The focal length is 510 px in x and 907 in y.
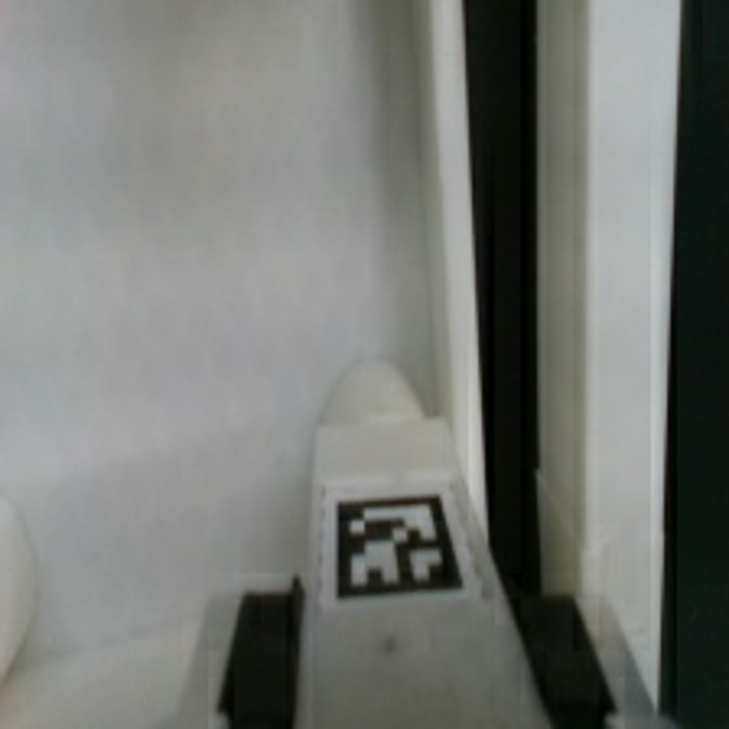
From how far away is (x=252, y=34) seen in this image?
0.431ft

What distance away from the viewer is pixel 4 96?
0.130 meters

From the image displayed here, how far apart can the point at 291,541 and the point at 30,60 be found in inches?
3.88

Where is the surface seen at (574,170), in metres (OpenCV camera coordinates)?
(0.048, -0.025, 0.121)

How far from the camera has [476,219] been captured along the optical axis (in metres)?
0.144

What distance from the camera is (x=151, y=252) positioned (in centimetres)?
13.8

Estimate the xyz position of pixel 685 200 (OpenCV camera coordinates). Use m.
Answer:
(0.090, -0.025, 0.147)

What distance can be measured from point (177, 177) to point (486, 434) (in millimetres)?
96

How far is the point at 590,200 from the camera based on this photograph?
0.380 ft

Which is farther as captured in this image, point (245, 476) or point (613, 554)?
point (245, 476)

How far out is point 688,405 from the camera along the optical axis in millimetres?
157

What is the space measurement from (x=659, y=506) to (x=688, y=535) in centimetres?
4.8

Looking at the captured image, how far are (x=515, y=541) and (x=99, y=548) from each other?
0.124m

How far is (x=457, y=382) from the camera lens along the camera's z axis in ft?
0.469

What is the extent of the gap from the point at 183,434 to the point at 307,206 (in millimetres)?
51

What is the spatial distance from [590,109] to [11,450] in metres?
0.158

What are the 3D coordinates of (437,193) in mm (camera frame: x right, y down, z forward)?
(18, -25, 139)

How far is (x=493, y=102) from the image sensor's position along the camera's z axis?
0.457 feet

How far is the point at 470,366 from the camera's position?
5.62 inches
